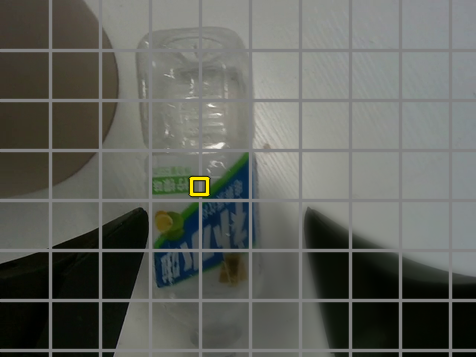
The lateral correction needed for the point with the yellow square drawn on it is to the left.
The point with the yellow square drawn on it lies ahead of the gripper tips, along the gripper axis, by 0.9 centimetres.
